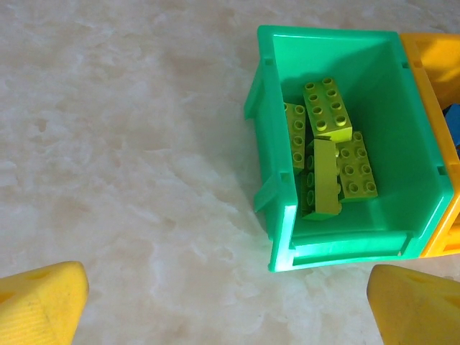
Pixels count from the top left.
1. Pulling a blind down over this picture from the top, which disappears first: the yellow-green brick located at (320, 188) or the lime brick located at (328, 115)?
the lime brick
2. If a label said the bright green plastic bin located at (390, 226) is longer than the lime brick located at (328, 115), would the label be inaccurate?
no
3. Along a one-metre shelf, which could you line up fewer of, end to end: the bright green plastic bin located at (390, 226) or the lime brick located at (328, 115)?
the bright green plastic bin
